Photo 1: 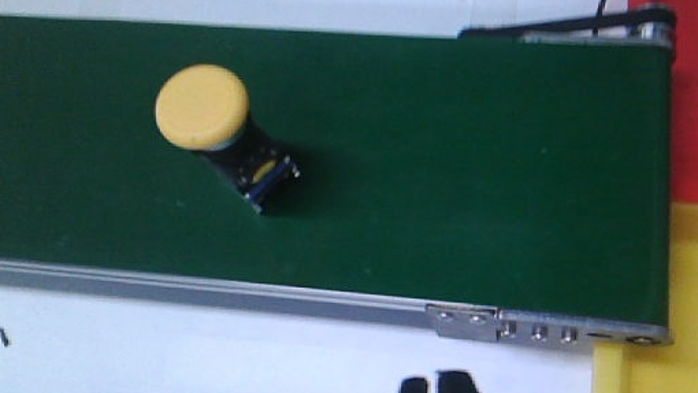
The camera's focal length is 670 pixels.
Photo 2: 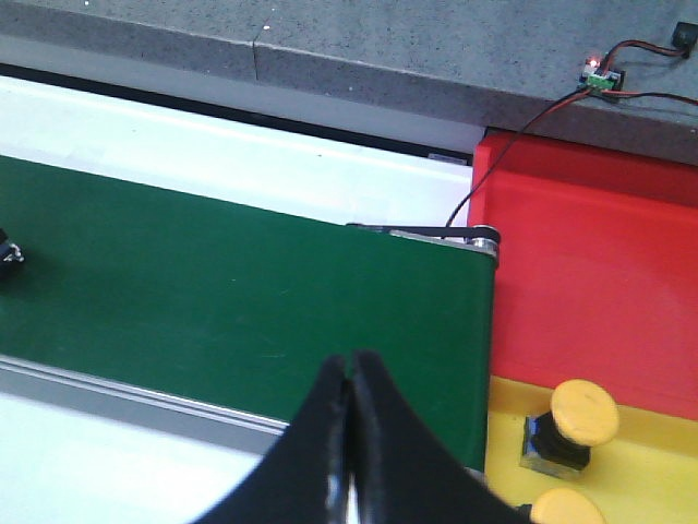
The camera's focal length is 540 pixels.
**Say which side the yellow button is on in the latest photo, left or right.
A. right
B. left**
A

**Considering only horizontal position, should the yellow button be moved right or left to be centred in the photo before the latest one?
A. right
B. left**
A

